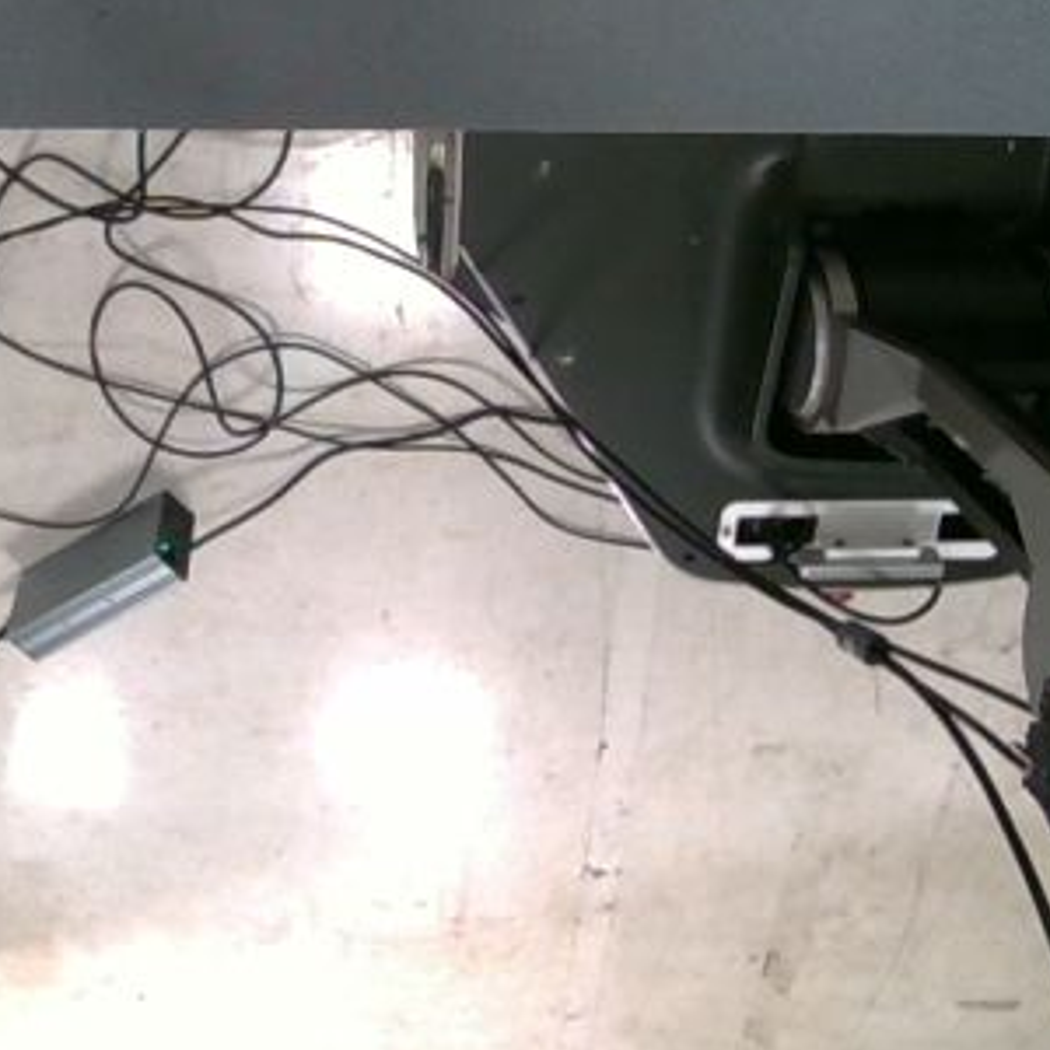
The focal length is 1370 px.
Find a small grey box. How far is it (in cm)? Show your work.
Location: (99, 575)
Edges: (1, 630), (193, 522)
Size in the image = sqrt((193 - 1)^2 + (630 - 522)^2) = 220 px
Physical size ≈ 22.8 cm
Depth = focal length * physical size / size in the image = 1370 * 22.8 / 220 = 142.0 cm
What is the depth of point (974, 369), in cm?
77.3
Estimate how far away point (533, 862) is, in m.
1.810
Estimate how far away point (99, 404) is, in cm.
136.6
